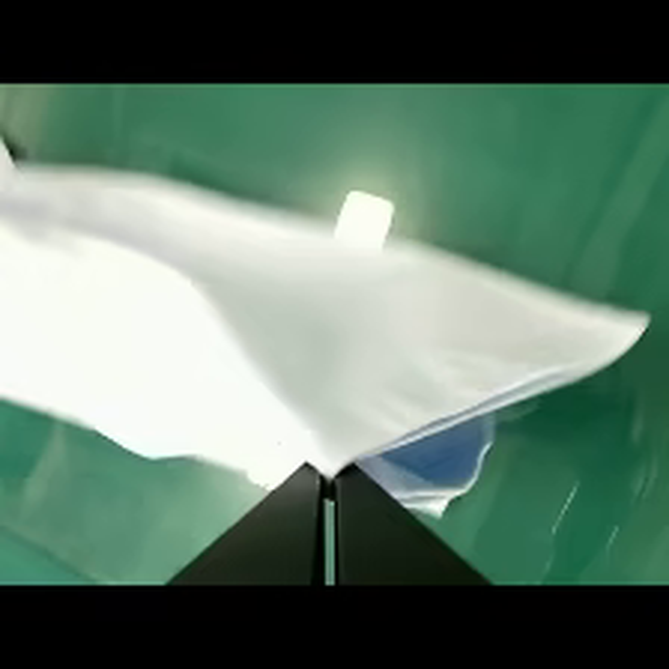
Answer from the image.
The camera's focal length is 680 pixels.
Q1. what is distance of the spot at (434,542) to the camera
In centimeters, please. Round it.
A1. 12 centimeters

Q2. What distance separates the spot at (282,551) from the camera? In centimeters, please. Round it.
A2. 12 centimeters

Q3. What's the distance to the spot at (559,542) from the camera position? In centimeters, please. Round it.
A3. 38 centimeters

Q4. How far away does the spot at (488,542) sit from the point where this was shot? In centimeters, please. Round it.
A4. 39 centimeters

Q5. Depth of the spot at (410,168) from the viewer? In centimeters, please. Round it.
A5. 41 centimeters

